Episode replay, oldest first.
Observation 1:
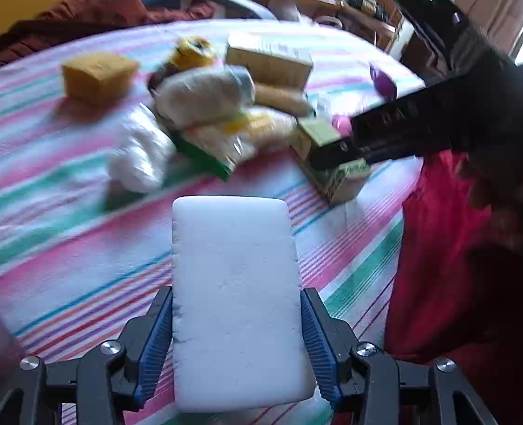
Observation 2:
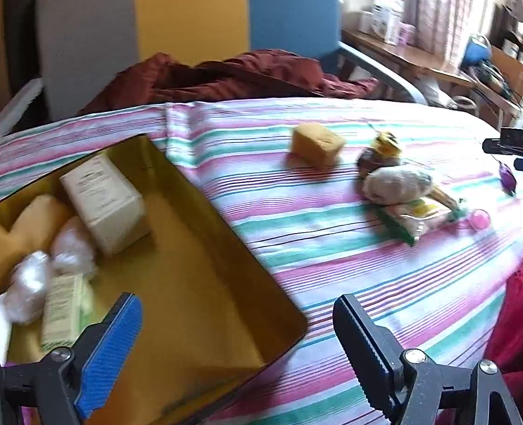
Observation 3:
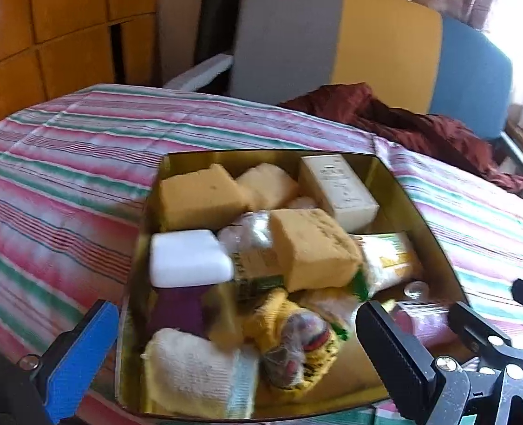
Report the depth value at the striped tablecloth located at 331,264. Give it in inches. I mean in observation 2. 10.3 inches.
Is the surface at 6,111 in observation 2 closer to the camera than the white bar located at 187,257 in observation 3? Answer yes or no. No.
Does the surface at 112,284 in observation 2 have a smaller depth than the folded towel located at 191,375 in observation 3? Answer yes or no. No.
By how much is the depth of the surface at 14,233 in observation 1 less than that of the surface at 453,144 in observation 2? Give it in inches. 13.9 inches.
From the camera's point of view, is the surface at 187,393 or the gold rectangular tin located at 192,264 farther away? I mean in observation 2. The gold rectangular tin located at 192,264.
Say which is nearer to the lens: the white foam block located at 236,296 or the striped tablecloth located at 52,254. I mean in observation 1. The white foam block.
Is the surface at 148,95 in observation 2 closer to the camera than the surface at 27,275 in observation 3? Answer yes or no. No.
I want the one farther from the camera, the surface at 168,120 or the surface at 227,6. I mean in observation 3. The surface at 227,6.
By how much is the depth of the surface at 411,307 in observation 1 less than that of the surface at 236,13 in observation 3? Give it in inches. 30.4 inches.
